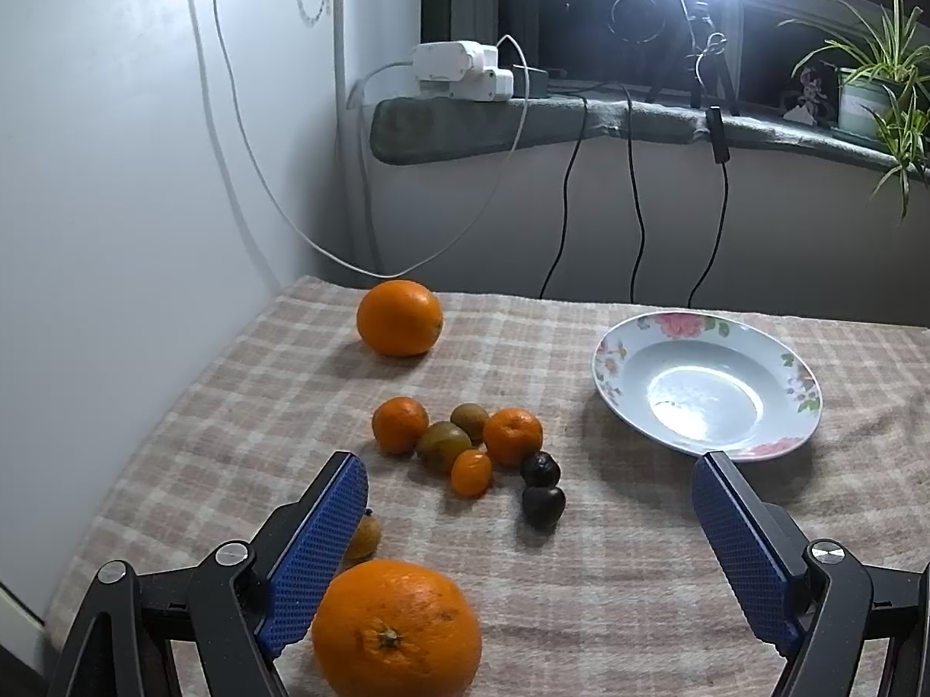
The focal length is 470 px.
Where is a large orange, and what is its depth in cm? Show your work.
Position in the image: (396, 313)
Endpoints: (399, 280), (399, 356)
Apparent span = 356 - 280 = 76 px
Physical span: about 6.3 cm
Depth = focal length * physical span / apparent span = 470 * 6.3 / 76 = 39.0 cm
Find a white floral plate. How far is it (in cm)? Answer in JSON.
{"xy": [697, 382], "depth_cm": 35.9}
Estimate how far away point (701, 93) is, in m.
0.51
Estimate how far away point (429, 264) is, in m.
0.65
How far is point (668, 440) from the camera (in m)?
0.28
